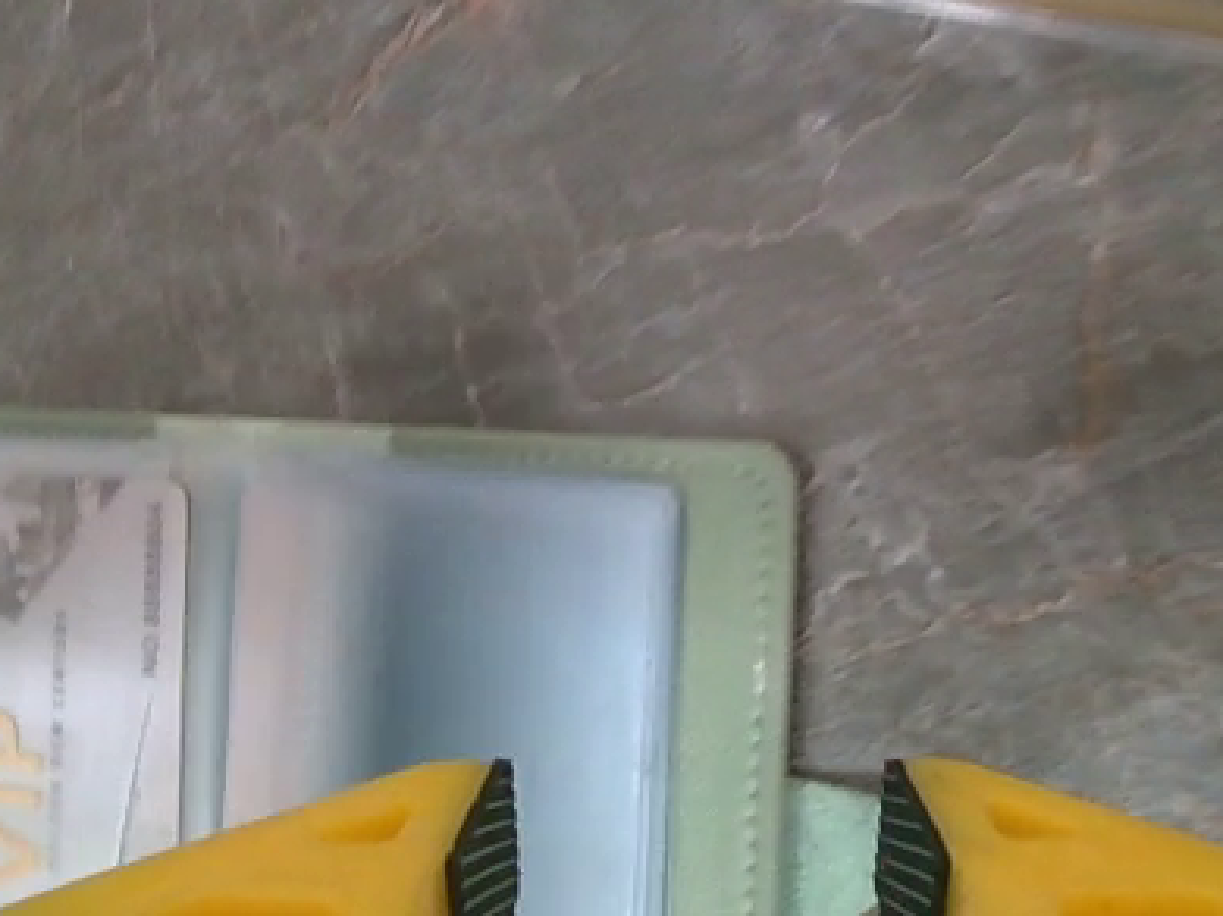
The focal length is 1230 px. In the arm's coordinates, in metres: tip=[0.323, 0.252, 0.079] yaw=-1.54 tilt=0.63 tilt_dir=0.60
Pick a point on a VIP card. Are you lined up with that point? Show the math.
VIP card: at (23, 710)
Spot straight below the gripper: (882, 668)
Offset right in the picture ≈ -0.127 m
Offset up in the picture ≈ -0.012 m
Picture right, in the arm's axes = (cos(yaw), sin(yaw)) = (cos(-1.54), sin(-1.54)) = (0.031, -1.000)
Picture up, in the arm's axes = (-sin(yaw), cos(yaw)) = (1.000, 0.031)
Move = offset right × picture right + offset up × picture up = -0.127 × (0.031, -1.000) + (-0.012) × (1.000, 0.031) = (-0.016, 0.127) m
Goal = tip + move = (0.323, 0.252) + (-0.016, 0.127) = (0.307, 0.379) m
Distance to move = √((-0.016)² + 0.127²) = 0.128 m
Lined up (within 0.02 m)? 0.128 ≥ 0.02, so no
